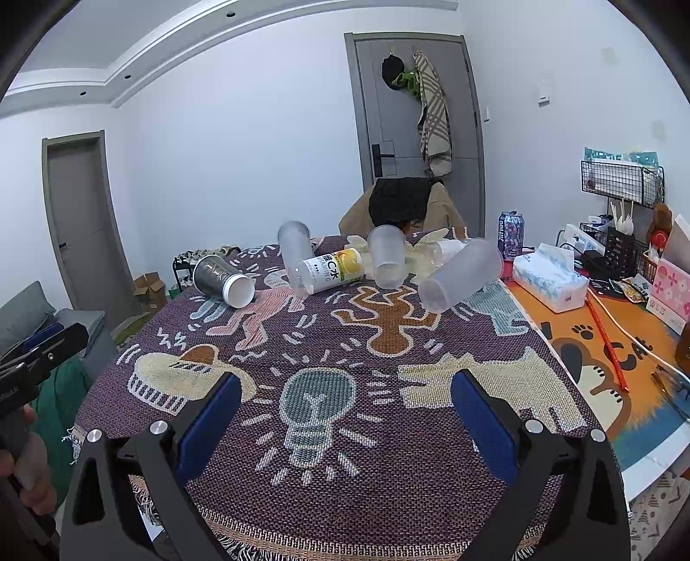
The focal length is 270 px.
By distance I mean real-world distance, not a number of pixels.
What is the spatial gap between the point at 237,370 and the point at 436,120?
1.77 m

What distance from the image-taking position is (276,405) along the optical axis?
0.25 meters

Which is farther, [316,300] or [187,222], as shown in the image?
[187,222]

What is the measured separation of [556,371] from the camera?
21.7cm

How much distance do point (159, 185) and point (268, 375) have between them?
2.48m

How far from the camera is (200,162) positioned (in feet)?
5.70

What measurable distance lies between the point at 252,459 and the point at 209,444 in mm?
152

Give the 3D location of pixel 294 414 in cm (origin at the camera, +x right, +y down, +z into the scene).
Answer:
(-5.1, 11.9, 24.2)

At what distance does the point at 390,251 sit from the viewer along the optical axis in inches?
19.48

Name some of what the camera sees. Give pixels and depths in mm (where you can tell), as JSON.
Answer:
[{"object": "tissue box", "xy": [550, 282], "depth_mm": 336}, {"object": "dark glittery cup", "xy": [222, 280], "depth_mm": 447}, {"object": "wire rack", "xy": [621, 181]}, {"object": "chair", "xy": [403, 206], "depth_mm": 1059}, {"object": "yellow-labelled plastic bottle", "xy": [332, 269], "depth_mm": 465}, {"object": "drink can", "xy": [510, 234], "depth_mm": 512}]

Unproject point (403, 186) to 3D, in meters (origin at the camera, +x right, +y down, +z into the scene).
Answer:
(0.254, -0.474, 1.069)

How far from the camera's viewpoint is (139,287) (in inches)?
87.65

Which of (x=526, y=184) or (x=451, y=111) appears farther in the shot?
(x=451, y=111)

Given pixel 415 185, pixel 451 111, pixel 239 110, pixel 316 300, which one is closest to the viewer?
pixel 316 300

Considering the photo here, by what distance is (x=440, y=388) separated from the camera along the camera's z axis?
24.8 centimetres

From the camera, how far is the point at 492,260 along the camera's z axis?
390 millimetres

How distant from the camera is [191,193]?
6.102 ft

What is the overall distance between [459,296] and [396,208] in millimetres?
808
